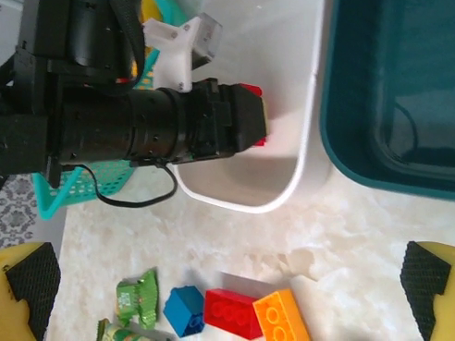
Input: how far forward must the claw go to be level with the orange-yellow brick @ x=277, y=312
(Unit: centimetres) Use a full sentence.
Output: Along where the gripper points, the separation between its tips and the orange-yellow brick @ x=277, y=312 is 14.3 centimetres.
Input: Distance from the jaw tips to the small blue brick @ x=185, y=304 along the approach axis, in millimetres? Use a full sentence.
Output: The forward distance from the fingertips along the approach axis to the small blue brick @ x=185, y=304 is 193 millimetres.
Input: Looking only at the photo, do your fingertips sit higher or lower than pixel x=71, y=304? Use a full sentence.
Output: In the photo, the fingertips appear higher than pixel x=71, y=304.
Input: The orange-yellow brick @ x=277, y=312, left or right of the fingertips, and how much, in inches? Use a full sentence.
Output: The horizontal offset in the image from the tool tip to the orange-yellow brick @ x=277, y=312 is 1.7 inches right.
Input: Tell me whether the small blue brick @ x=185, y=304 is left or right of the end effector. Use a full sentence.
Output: Compared with the jaws, the small blue brick @ x=185, y=304 is off to the left.
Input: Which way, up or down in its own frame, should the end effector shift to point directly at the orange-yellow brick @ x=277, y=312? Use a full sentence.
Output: To aim directly at the orange-yellow brick @ x=277, y=312, the end effector must shift, in its own frame, down.
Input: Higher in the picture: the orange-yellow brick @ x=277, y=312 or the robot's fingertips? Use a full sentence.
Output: In the picture, the robot's fingertips appear higher than the orange-yellow brick @ x=277, y=312.
